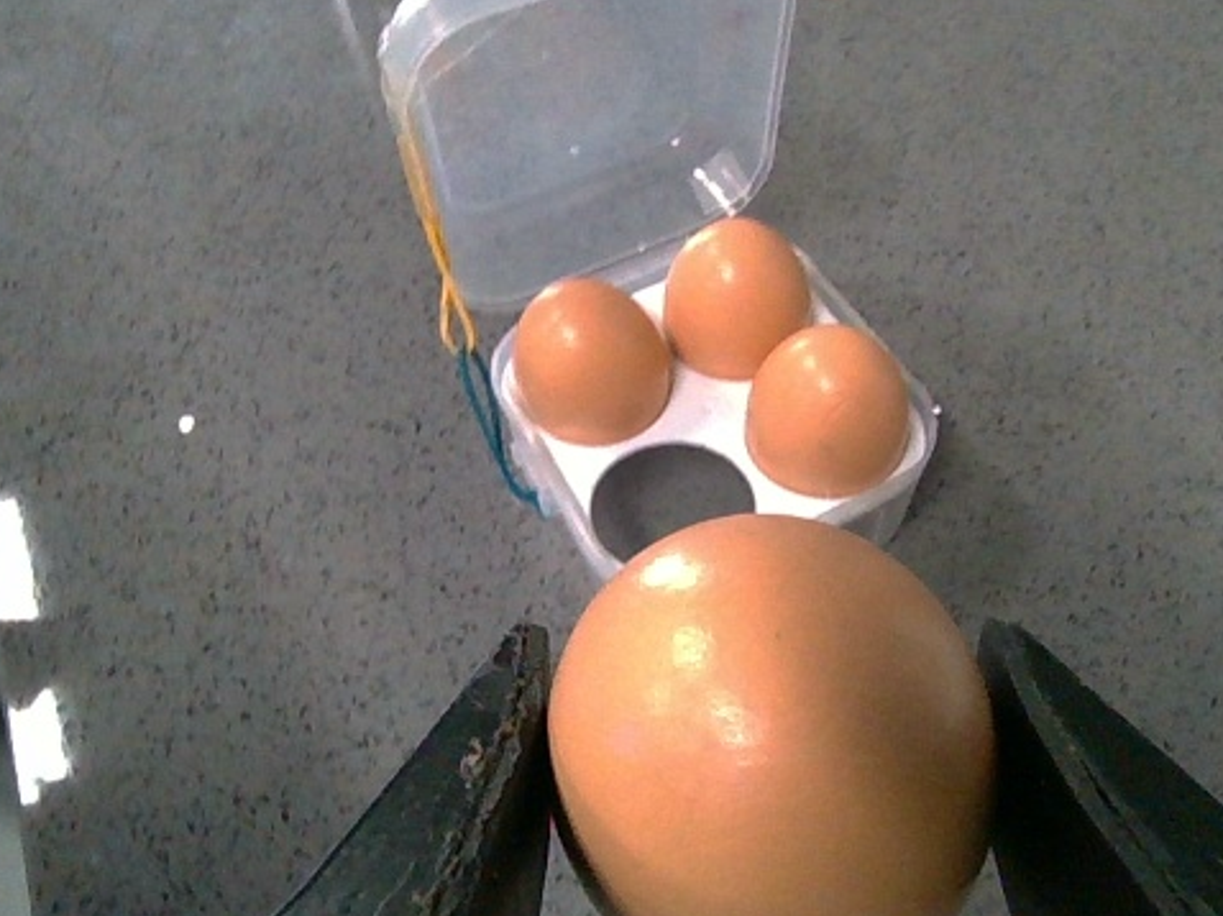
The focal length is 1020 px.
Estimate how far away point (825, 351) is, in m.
0.25
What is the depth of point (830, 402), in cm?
24.8
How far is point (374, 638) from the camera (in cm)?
27.6
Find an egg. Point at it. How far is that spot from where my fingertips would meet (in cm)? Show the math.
Where the fingertips would meet: at (736, 661), depth: about 10.0 cm
Egg: at (771, 738), depth: about 7.7 cm
Forward = object depth - fingertip depth = 7.7 - 10.0 = -2.3 cm
Right of the fingertips: about 0.1 cm
Down from the fingertips: about 0.1 cm
Straight-line distance = sqrt(forward^2 + right^2 + down^2) = sqrt((-2.3)^2 + 0.1^2 + 0.1^2) = 2.3 cm
